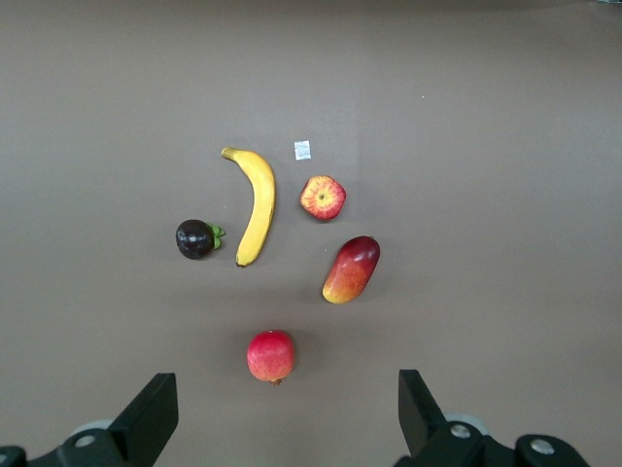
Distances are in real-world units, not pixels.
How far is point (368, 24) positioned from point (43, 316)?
28.35 inches

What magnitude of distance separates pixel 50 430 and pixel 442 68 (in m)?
0.903

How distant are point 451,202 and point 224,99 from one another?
410 millimetres

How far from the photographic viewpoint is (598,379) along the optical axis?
67.1cm

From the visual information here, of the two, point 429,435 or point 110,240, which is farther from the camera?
point 110,240

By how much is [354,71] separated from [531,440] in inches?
23.57

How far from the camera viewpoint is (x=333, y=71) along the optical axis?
0.603m

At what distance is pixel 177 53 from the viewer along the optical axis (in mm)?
592

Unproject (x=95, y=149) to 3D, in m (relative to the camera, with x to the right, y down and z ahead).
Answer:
(-0.352, -0.142, 0.602)

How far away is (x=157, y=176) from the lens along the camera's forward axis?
61.0cm

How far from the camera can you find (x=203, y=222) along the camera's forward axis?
1.942 ft

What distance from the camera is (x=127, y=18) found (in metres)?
0.583

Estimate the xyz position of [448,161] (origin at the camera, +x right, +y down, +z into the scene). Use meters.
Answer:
(0.223, -0.127, 0.624)

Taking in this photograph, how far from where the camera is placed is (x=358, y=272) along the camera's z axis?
0.582 metres

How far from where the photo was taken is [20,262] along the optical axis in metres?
0.616

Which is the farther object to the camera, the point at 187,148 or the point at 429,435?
the point at 187,148
